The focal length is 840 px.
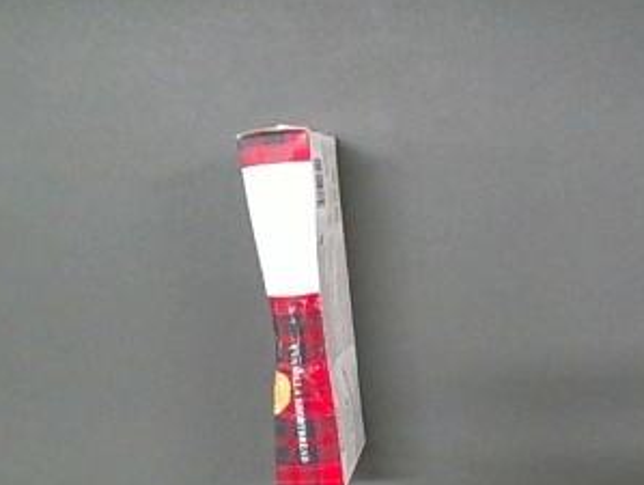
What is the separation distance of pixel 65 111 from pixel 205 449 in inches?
9.08

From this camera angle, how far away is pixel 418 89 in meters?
0.516

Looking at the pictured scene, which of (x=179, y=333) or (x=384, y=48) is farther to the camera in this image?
(x=179, y=333)

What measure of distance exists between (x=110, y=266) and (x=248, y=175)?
0.486 feet

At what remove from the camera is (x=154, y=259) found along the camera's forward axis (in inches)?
21.89

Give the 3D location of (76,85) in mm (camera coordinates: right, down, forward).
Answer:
(-146, -94, 551)

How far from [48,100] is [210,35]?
0.108 meters

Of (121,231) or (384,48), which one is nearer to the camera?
(384,48)

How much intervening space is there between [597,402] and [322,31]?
290 millimetres

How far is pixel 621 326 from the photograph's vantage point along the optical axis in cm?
51.0

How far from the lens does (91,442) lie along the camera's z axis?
57.8 centimetres

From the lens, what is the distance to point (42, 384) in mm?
578

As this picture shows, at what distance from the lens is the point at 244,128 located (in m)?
0.548

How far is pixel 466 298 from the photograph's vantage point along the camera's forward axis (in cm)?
52.6

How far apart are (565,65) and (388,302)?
0.599 feet

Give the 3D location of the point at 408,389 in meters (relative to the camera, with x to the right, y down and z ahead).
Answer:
(0.056, 0.095, 0.539)

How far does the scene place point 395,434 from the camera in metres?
0.544

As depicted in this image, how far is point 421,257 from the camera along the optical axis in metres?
0.526

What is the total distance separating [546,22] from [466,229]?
0.133 meters

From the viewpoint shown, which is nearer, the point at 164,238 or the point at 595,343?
the point at 595,343

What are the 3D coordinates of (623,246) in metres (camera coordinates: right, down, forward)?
(0.189, 0.002, 0.504)
